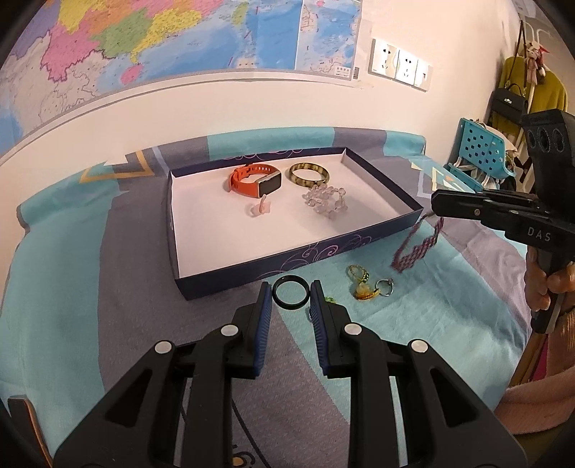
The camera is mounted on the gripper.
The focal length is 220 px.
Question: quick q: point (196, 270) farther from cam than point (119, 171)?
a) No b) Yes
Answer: a

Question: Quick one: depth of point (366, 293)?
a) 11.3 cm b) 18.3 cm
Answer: b

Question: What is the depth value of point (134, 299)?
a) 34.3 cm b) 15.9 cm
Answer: b

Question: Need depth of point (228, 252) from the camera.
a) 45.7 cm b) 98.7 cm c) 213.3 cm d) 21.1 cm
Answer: d

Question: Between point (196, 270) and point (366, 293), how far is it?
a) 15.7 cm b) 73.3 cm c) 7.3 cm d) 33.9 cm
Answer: a

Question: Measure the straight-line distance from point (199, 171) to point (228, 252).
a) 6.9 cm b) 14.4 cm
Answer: b

